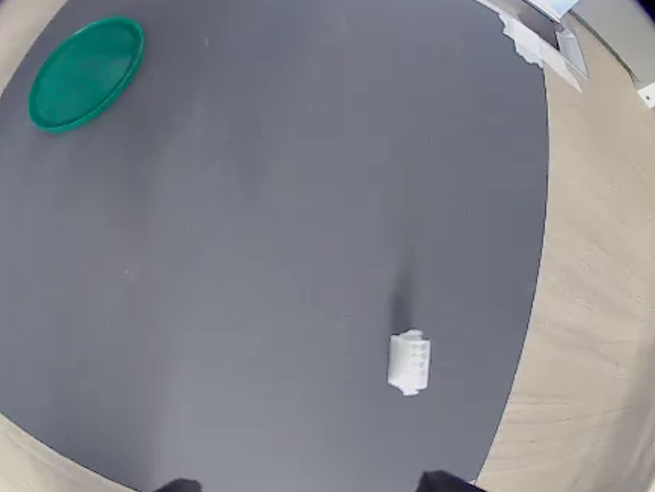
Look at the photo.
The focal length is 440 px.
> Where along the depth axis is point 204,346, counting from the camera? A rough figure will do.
186 mm
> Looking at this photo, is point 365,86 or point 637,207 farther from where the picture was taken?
point 637,207
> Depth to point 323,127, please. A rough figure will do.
212 mm
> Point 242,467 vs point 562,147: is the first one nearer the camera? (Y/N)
Y
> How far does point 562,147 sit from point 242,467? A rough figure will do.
291 mm
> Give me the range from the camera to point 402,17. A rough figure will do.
235 mm
